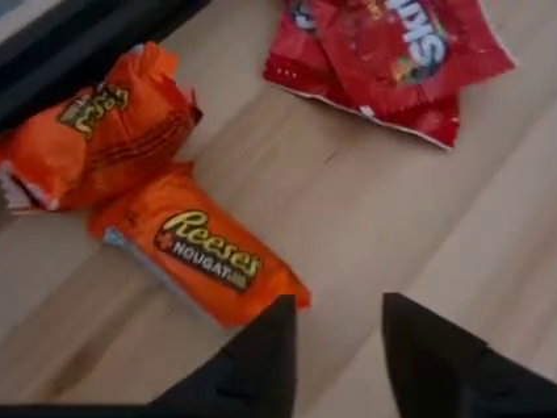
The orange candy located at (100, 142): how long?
6.0 cm
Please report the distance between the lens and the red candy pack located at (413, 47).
16.2 cm
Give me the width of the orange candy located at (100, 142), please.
3.2 cm
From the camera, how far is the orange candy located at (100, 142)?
12.5 cm
